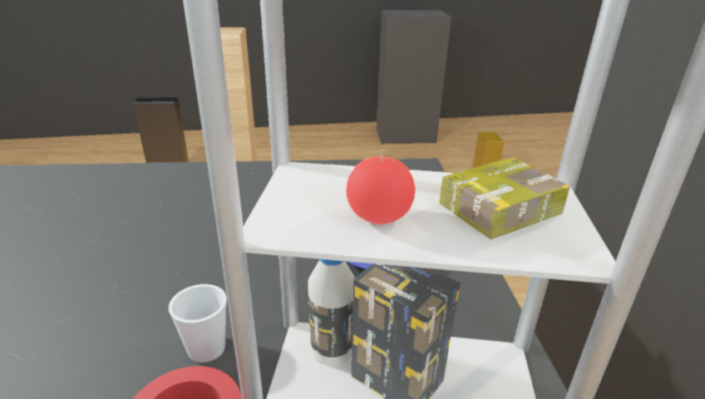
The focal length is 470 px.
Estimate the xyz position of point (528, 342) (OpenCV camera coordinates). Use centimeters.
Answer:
(22.3, 18.2, 60.0)

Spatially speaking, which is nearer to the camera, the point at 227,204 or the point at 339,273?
the point at 227,204

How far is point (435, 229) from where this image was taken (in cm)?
41.1

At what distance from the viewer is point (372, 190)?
383 millimetres

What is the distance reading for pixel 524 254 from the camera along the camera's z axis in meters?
0.380

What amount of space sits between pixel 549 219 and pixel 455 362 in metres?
0.248

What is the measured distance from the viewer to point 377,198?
382 mm

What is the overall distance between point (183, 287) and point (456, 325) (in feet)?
1.316

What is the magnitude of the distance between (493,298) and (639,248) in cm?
38.4

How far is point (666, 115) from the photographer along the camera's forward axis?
84.0cm

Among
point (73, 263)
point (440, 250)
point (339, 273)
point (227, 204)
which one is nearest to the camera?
point (227, 204)

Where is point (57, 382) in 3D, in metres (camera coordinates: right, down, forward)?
(-0.346, 0.215, 0.556)

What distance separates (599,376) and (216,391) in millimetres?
368

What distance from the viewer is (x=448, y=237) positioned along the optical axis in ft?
1.313

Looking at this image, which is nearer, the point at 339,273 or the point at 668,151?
the point at 668,151

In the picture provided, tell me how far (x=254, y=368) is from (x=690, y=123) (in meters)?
0.395

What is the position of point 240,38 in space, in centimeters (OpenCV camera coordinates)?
(-36.7, -52.8, 155.2)

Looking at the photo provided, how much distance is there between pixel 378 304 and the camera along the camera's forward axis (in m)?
0.480

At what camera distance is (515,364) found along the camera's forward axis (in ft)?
1.920

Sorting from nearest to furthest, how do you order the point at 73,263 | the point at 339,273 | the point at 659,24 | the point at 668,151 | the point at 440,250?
the point at 668,151 → the point at 440,250 → the point at 339,273 → the point at 73,263 → the point at 659,24

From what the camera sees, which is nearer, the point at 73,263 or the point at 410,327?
the point at 410,327

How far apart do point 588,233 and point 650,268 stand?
1.984ft

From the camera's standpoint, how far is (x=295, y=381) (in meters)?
0.557
